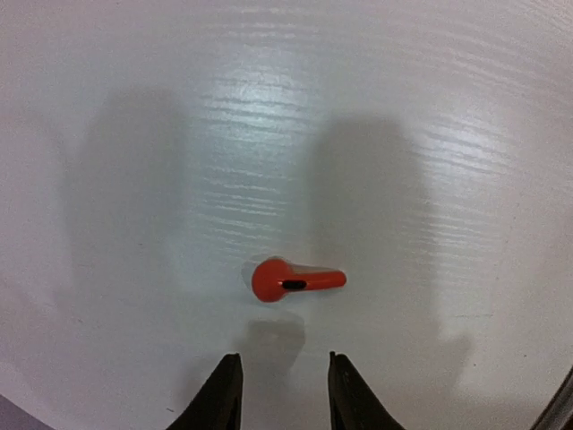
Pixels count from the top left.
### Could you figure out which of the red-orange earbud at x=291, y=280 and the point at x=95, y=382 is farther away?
the point at x=95, y=382

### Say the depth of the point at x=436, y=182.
9.8 centimetres

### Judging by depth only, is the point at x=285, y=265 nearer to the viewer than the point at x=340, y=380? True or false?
false

